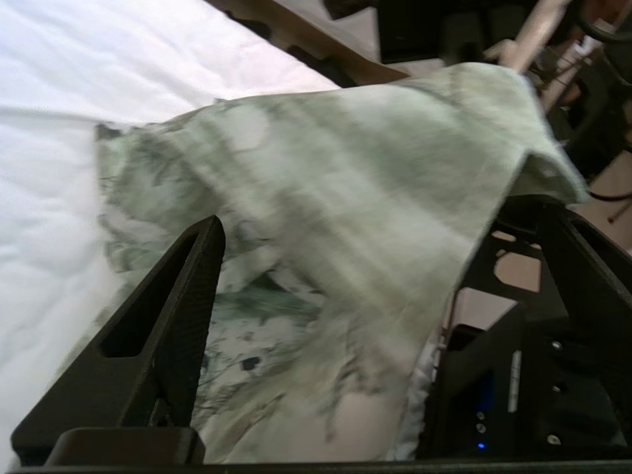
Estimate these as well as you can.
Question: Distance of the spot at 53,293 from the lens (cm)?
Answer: 42.3cm

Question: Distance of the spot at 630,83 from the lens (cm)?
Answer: 37.1cm

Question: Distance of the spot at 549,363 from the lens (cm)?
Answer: 23.3cm

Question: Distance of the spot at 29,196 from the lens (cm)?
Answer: 45.3cm

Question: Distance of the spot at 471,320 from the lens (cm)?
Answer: 49.3cm

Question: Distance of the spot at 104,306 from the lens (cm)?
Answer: 44.0cm

